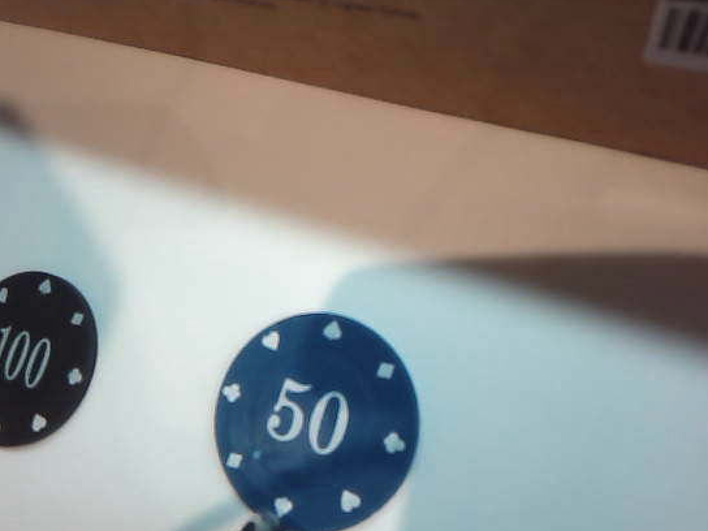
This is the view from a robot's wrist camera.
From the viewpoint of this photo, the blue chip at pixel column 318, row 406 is 11 centimeters away.
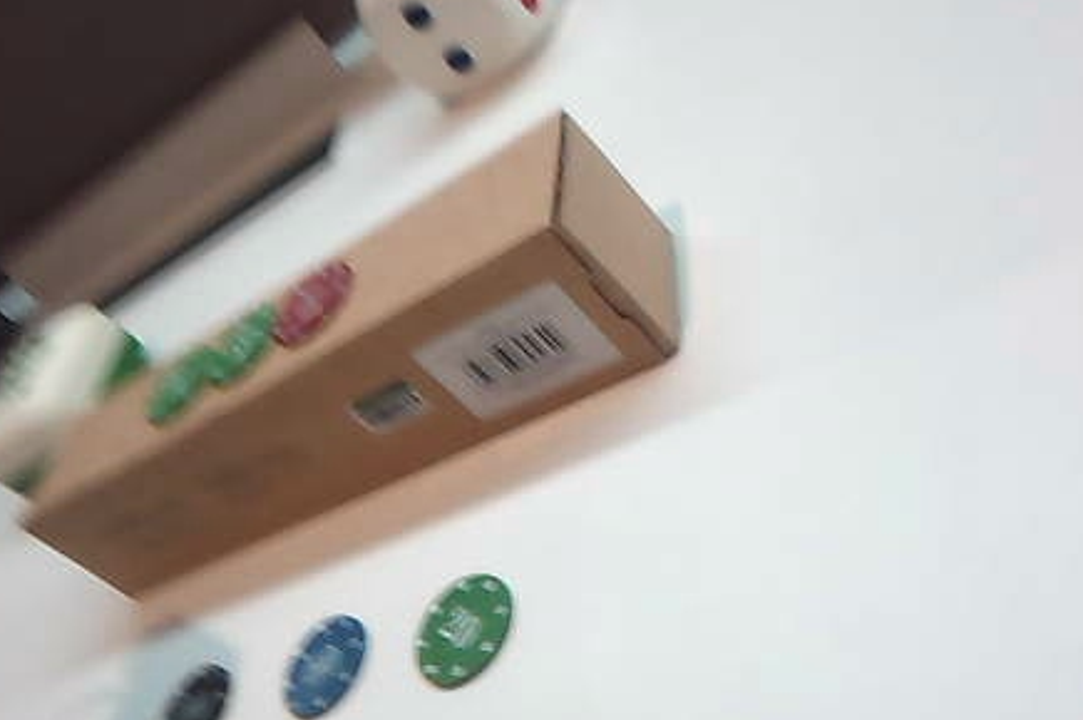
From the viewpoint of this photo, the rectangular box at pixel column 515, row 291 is 36 centimeters away.
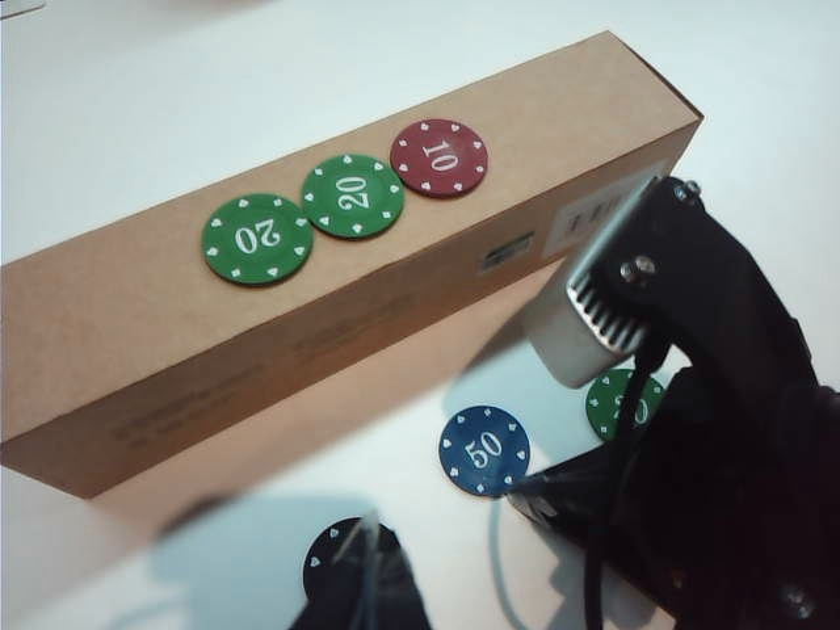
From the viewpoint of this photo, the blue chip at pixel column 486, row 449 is 25 centimeters away.
